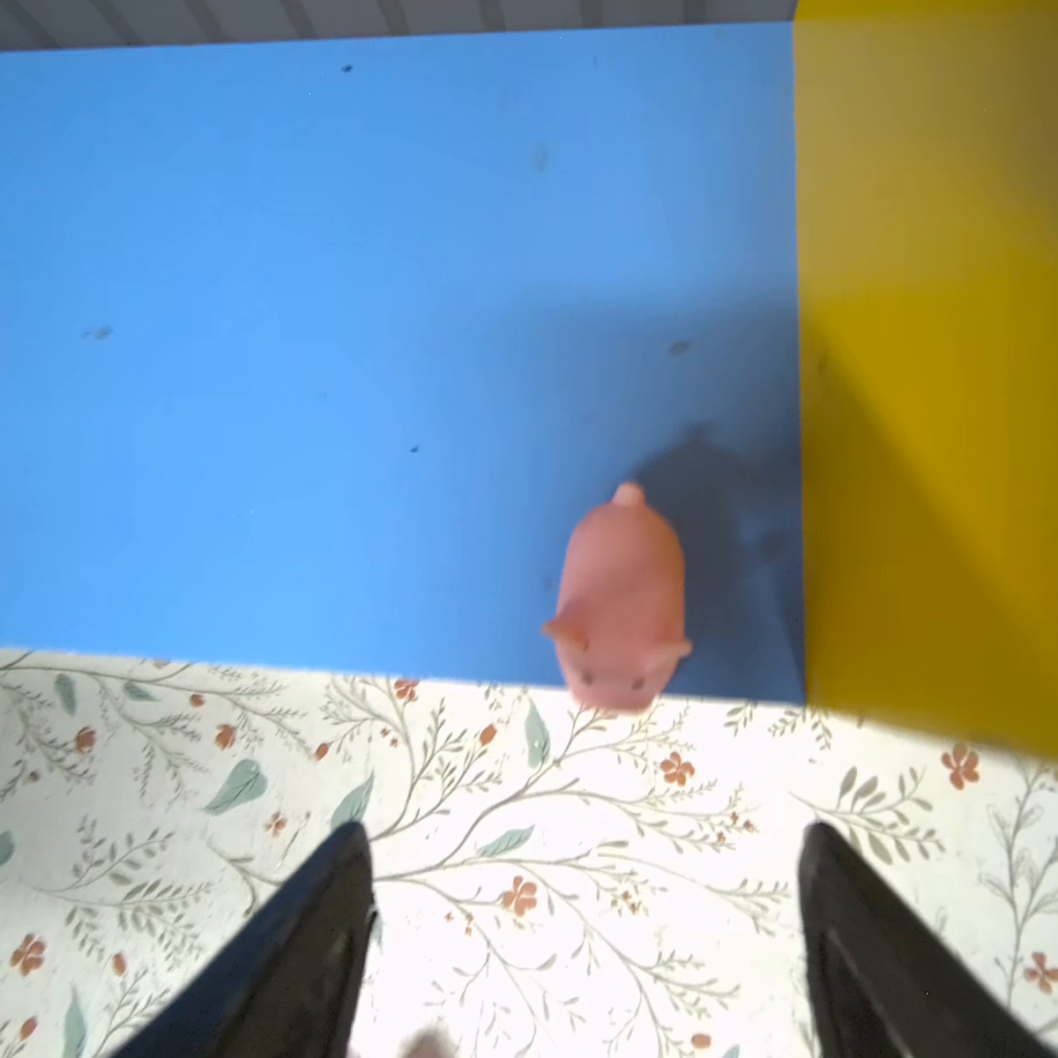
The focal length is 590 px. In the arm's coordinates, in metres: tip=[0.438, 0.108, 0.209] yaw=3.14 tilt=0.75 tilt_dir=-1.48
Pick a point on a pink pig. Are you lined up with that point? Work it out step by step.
Pink pig: pixel (619, 626)
Where the gripper would land, going straight down: (617, 746)
Offset right in the image ≈ 0.006 m
Offset up in the image ≈ 0.037 m
Image right, in the arm's axes = (cos(yaw), sin(yaw)) = (cos(3.14), sin(3.14)) = (-1.000, 0.002)
Image up, in the arm's axes = (-sin(yaw), cos(yaw)) = (-0.002, -1.000)
Move = offset right * image right + offset up * image up = 0.006 * (-1.000, 0.002) + 0.037 * (-0.002, -1.000) = (-0.006, -0.037) m
Goal = tip + move = (0.438, 0.108) + (-0.006, -0.037) = (0.432, 0.071) m
Length of the move = sqrt((-0.006)^2 + (-0.037)^2) = 0.037 m
Lined up (within 0.02 m)? 0.037 >= 0.02, so no
